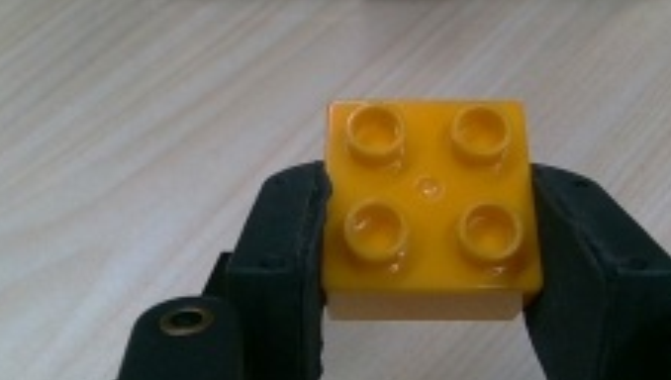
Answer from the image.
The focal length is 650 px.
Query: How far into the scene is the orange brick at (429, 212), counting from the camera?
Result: That's 9.8 centimetres.
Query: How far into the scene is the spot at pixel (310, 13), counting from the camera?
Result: That's 21.0 centimetres.
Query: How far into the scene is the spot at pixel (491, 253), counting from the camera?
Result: That's 9.1 centimetres.
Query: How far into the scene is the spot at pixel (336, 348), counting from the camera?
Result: That's 15.8 centimetres.
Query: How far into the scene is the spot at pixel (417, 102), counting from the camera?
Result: That's 11.0 centimetres.
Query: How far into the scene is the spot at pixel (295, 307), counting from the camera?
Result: That's 7.5 centimetres.
